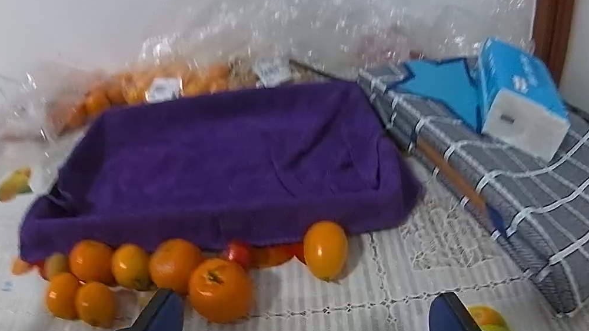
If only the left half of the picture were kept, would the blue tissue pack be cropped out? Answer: yes
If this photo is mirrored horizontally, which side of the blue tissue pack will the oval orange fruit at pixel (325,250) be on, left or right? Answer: right
